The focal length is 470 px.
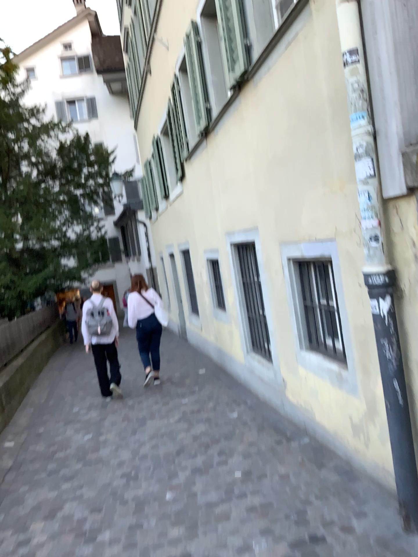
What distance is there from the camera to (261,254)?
4.44 meters

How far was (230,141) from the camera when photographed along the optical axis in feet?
15.7

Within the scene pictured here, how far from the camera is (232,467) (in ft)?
11.5

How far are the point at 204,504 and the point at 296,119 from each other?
263cm

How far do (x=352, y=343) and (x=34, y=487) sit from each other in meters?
2.87

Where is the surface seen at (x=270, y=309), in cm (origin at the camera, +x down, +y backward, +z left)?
(35, -443, -59)

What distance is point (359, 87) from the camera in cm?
227

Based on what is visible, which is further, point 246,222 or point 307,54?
point 246,222

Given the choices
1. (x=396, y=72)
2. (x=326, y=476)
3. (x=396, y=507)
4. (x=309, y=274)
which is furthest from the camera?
(x=309, y=274)

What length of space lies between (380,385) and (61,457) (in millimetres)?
3345

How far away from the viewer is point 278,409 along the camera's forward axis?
4516mm

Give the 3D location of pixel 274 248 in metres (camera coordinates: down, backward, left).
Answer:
(-0.21, -4.05, -0.57)

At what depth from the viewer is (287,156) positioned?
3.45m

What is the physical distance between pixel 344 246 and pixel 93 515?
8.05ft

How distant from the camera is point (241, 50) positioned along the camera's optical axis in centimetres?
396

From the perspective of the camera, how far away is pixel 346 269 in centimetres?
289

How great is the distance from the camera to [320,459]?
11.1ft

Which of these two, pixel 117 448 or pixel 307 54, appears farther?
pixel 117 448

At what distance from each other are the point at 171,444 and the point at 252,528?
1.71 meters

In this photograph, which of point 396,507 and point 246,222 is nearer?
point 396,507

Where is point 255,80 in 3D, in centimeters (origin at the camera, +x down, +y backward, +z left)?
(-158, -385, -38)

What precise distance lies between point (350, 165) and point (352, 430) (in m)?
1.75

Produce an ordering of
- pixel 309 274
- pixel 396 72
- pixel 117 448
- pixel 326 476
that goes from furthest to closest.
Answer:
pixel 117 448, pixel 309 274, pixel 326 476, pixel 396 72
